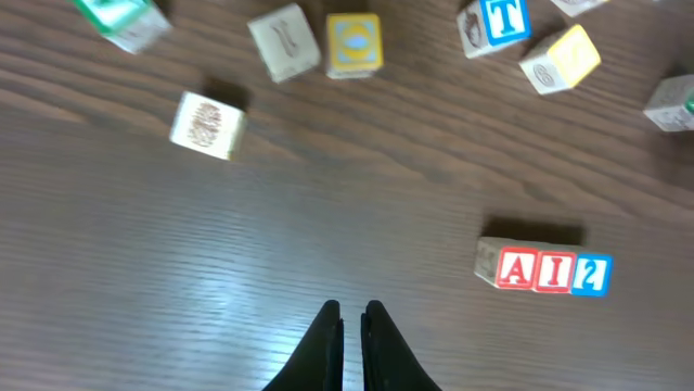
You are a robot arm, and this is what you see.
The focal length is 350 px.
**Question:** Is the red-edged block near 555,270 lost if only the left half of the frame is kept?
**Answer:** yes

**Question:** After a horizontal flip of this frame, like a selfie preview, where would the blue block near 591,276 appear: left or right?
**Answer:** left

